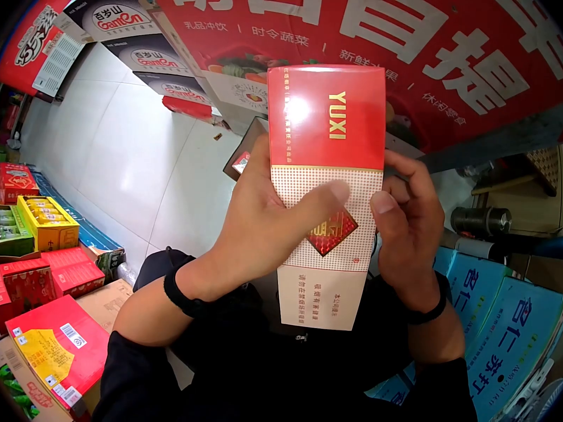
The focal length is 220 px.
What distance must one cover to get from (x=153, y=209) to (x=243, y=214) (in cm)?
72.4

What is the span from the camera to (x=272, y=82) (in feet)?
0.462

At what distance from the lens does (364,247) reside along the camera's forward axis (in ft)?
0.574

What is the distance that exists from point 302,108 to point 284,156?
0.129 ft

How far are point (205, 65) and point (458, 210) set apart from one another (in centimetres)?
95.9

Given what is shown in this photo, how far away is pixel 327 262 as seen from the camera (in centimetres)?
19.0

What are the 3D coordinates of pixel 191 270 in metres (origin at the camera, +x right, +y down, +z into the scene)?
(-0.084, 0.056, 0.185)

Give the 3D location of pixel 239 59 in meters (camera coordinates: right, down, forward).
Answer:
(-0.060, -0.214, 0.248)

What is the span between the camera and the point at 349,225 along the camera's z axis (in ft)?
0.554

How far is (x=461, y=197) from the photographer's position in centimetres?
71.7

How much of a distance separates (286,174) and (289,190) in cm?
1.3

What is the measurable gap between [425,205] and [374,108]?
88 millimetres

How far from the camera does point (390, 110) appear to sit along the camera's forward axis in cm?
23.7

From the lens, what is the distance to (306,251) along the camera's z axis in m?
0.191

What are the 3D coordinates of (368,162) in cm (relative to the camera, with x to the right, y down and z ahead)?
(6.4, -3.6, 14.7)

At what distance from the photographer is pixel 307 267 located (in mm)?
197

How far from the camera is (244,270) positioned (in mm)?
167

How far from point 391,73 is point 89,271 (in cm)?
89.3
